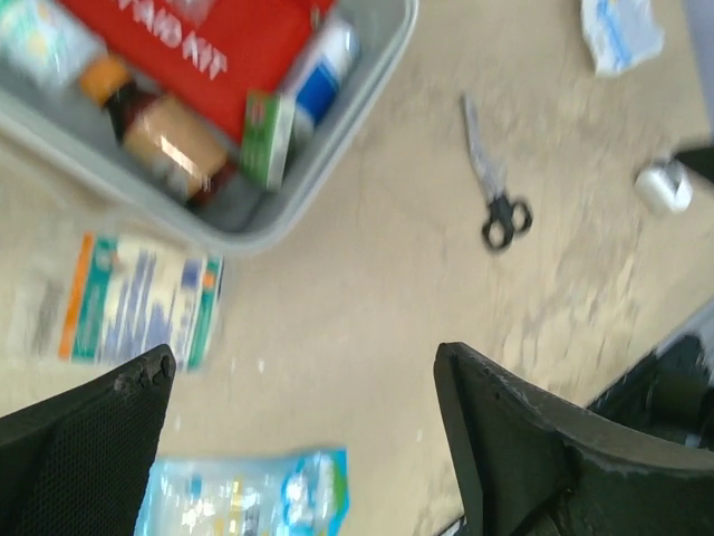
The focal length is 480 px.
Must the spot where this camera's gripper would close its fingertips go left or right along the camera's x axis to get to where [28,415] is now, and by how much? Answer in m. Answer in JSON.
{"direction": "left", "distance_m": 0.049}

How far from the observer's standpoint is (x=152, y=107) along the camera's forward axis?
27.4 cm

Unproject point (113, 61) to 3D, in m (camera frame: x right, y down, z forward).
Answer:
(-0.142, -0.120, 0.273)

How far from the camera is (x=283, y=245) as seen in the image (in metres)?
0.367

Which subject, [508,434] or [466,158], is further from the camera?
[466,158]

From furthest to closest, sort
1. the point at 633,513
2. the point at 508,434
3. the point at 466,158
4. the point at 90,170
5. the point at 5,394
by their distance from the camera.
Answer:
the point at 466,158 > the point at 5,394 > the point at 90,170 > the point at 508,434 > the point at 633,513

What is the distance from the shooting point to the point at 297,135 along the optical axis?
1.056ft

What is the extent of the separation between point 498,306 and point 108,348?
13.38 inches

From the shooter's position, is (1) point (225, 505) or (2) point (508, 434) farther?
(1) point (225, 505)

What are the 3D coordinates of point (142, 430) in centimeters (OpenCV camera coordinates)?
(-5.6, 4.2, 12.1)

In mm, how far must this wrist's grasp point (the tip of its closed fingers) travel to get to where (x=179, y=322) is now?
203

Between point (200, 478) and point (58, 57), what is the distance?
11.18 inches

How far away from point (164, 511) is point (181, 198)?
0.720 feet

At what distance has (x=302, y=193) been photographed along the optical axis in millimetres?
289

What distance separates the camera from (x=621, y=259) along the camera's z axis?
1.800 ft

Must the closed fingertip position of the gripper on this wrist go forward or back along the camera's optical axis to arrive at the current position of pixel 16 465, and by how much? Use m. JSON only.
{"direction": "back", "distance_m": 0.074}

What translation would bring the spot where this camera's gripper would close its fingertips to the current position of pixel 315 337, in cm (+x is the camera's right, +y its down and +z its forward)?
(-2.0, 2.9, 23.4)

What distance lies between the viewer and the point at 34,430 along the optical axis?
79mm

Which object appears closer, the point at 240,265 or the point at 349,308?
the point at 240,265

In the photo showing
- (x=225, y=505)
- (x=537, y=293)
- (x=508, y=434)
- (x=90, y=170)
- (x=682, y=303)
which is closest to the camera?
(x=508, y=434)

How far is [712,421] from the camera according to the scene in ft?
1.561

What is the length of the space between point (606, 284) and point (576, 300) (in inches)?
1.95

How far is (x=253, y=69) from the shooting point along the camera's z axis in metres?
0.323

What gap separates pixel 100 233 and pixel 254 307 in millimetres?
117

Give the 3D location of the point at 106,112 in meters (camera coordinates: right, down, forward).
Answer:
(-0.149, -0.092, 0.277)

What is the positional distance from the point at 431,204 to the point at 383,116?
3.41 inches

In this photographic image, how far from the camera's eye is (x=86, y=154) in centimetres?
23.4
